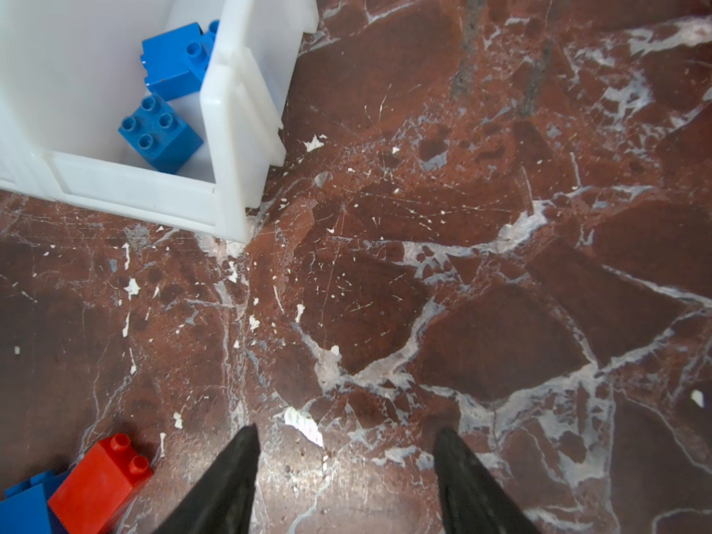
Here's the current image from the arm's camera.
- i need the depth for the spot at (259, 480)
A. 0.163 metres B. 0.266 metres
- A
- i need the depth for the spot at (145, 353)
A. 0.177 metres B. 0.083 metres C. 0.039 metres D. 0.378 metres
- A
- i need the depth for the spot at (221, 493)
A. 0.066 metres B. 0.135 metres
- A
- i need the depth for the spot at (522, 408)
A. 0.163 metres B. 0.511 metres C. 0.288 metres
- A
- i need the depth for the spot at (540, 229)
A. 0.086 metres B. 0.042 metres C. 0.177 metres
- C
